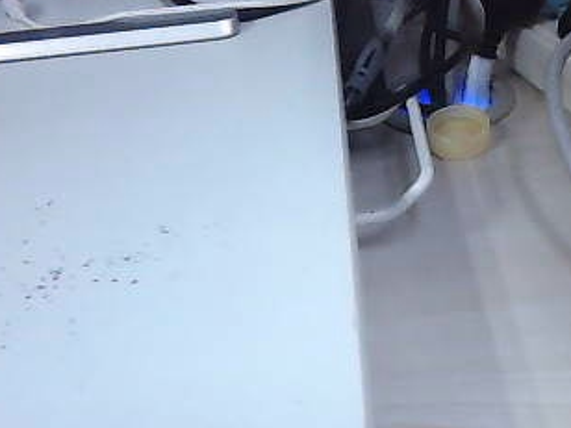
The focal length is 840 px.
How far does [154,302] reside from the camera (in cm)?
26.2

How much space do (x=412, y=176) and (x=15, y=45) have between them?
0.683 feet

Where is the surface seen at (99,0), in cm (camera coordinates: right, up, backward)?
(-10.4, 12.0, -50.9)

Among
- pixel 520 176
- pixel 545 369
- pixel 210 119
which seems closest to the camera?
pixel 545 369

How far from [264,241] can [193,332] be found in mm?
47

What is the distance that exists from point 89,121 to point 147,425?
191mm

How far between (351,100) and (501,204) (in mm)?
85

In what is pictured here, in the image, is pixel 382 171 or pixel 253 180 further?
pixel 382 171

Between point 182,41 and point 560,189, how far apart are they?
0.652 feet

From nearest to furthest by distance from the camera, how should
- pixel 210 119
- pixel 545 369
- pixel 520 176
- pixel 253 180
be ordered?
pixel 545 369 → pixel 253 180 → pixel 210 119 → pixel 520 176

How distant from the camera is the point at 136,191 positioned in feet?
1.052

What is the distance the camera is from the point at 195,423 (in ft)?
0.710

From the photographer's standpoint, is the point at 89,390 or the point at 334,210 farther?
the point at 334,210

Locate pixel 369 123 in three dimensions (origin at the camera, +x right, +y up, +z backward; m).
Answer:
(0.040, 0.043, -0.400)

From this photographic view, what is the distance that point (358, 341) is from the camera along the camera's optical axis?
0.760 ft

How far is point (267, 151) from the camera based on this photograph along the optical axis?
1.087 feet

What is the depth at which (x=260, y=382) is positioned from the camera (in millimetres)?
225

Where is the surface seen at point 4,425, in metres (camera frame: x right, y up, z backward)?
(-0.074, -0.056, -0.228)

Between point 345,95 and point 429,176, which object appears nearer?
point 429,176

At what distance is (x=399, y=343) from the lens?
1.025 feet

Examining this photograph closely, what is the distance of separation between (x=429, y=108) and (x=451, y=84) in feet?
0.117

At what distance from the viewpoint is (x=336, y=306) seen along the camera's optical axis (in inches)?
9.66

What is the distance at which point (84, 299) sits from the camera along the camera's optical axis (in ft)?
0.884
